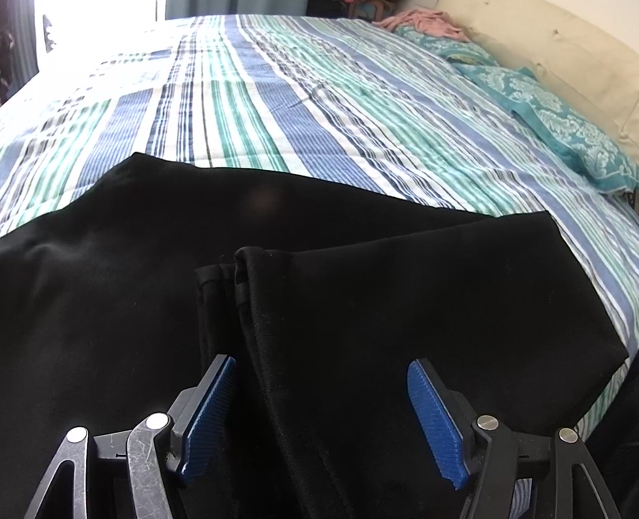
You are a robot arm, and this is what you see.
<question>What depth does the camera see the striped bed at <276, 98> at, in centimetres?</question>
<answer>36.4 centimetres</answer>
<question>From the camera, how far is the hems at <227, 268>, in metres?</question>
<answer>0.135 metres</answer>
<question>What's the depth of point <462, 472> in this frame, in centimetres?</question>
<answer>5.4 centimetres</answer>
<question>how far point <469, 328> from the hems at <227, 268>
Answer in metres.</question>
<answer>0.130 metres</answer>
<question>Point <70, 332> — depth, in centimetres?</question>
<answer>10.6 centimetres</answer>
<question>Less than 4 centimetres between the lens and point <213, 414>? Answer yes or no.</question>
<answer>No</answer>
